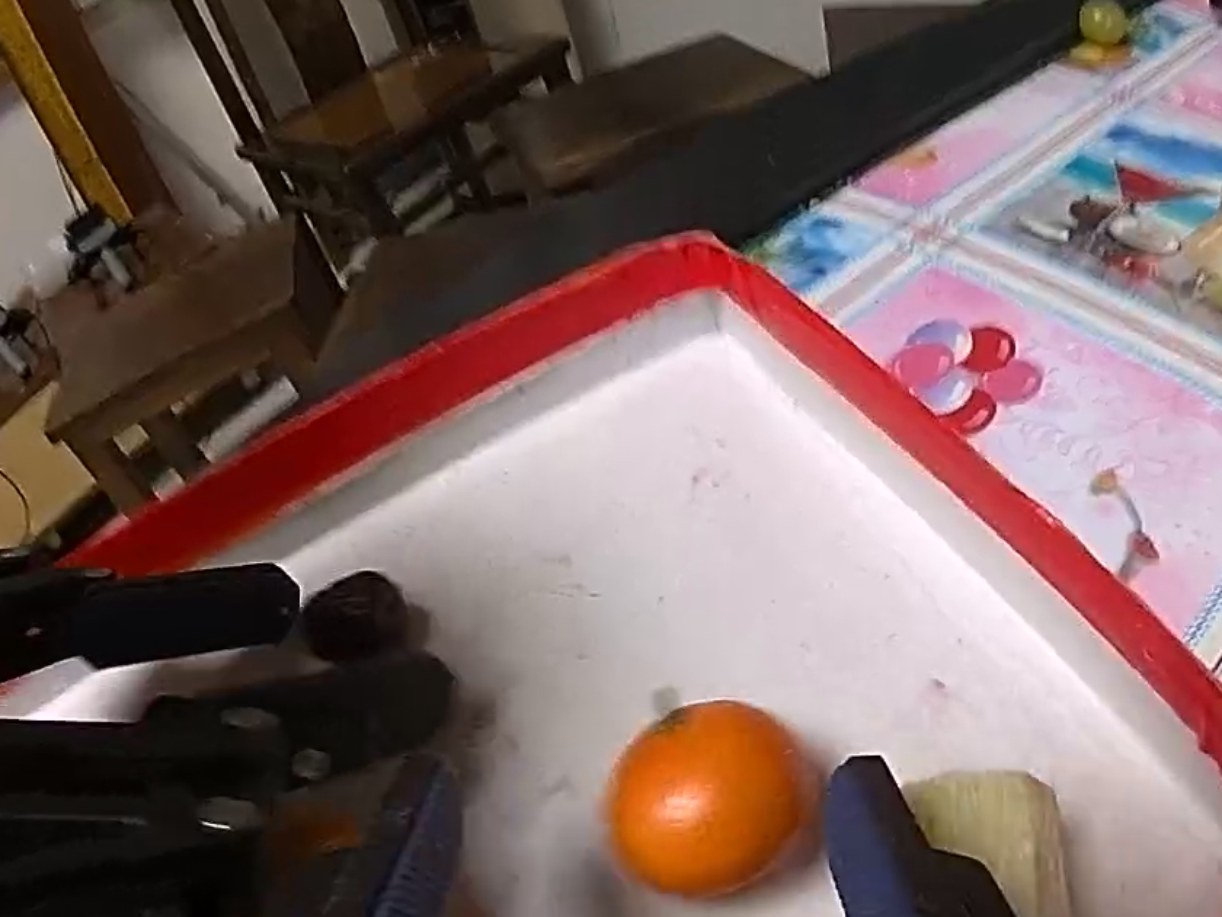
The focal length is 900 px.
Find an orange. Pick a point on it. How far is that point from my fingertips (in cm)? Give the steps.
Where the fingertips would meet: pixel (644, 791), depth: about 12.9 cm
Orange: pixel (709, 796), depth: about 13.2 cm
Ahead = object depth - fingertip depth = 13.2 - 12.9 = 0.3 cm
Right of the fingertips: about 1.0 cm
Down from the fingertips: about 0.2 cm
Straight-line distance = sqrt(ahead^2 + right^2 + down^2) = sqrt(0.3^2 + 1.0^2 + 0.2^2) = 1.1 cm
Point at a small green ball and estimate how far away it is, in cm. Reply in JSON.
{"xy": [1104, 19], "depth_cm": 33.0}
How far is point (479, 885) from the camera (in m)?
0.16
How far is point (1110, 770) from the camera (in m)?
0.15
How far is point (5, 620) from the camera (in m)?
0.15
